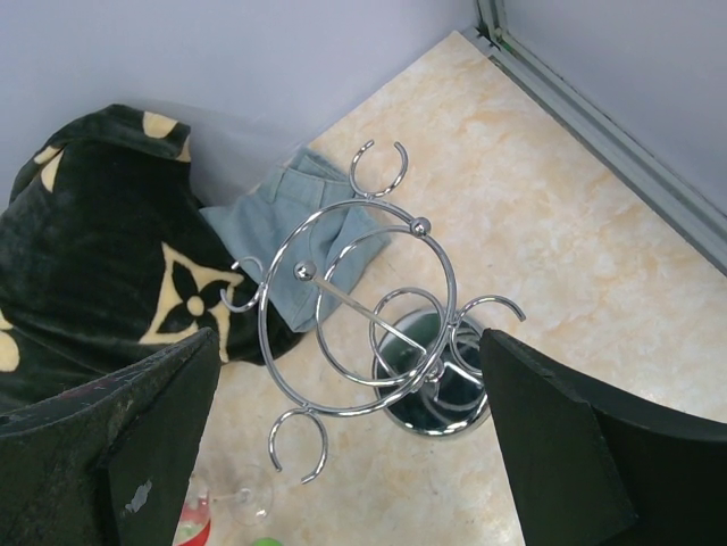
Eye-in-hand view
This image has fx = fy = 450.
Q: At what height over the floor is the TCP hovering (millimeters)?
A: The tips are 370mm up.
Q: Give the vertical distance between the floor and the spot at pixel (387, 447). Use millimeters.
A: It's 0mm up.
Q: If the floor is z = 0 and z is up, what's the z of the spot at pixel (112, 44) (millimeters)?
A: Its height is 278mm.
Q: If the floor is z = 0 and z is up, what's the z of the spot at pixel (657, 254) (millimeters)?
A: Its height is 0mm.
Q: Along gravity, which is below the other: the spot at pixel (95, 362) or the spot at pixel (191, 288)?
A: It's the spot at pixel (191, 288).
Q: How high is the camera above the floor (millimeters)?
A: It's 502mm up.
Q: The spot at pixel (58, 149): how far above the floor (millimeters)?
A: Its height is 250mm.
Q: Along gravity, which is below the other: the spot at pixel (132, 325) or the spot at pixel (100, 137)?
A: It's the spot at pixel (132, 325).
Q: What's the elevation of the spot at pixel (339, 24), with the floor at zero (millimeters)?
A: It's 120mm up.
